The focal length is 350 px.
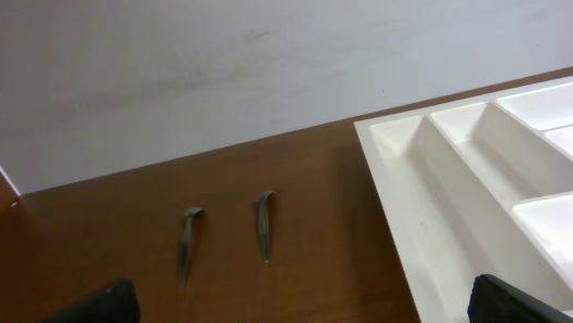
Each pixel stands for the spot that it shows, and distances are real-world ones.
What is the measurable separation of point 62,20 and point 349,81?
1.514 ft

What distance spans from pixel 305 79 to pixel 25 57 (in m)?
0.45

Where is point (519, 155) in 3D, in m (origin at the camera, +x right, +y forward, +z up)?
(0.253, 0.365, 0.007)

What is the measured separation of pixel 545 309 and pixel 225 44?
1.889ft

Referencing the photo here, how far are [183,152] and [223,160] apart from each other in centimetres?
10.6

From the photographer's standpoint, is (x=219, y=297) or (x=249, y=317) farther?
(x=219, y=297)

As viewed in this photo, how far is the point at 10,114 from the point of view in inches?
24.65

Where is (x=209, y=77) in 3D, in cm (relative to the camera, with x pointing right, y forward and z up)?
(-12.8, 60.2, 14.0)

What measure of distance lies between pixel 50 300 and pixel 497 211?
1.501 feet

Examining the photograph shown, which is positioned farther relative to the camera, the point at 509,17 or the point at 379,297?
the point at 509,17

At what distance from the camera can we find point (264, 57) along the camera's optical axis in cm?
58.6

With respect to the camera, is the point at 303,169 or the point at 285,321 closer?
the point at 285,321

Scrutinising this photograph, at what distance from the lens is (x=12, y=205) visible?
657 millimetres

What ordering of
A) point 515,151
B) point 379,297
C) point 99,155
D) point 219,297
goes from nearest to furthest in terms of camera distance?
point 379,297, point 219,297, point 515,151, point 99,155

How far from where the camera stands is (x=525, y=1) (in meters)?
0.54

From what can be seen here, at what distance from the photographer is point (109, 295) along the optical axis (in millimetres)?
85

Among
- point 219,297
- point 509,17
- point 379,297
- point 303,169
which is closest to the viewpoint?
point 379,297

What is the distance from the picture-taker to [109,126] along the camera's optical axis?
25.12 inches

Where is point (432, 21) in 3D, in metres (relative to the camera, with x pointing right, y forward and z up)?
(0.236, 0.557, 0.226)

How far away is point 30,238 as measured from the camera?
528 mm

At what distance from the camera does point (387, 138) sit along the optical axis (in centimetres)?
45.1

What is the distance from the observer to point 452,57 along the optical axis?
22.89 inches

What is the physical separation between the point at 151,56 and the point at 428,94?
473 millimetres
